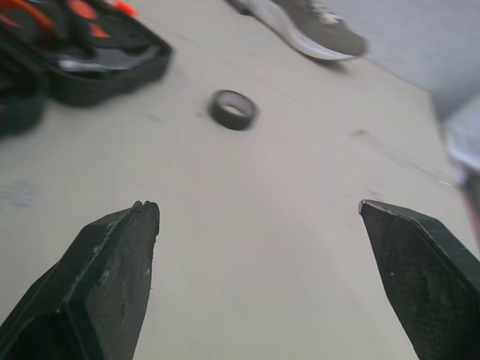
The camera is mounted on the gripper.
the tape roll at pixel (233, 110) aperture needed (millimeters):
45
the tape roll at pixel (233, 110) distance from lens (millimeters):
275
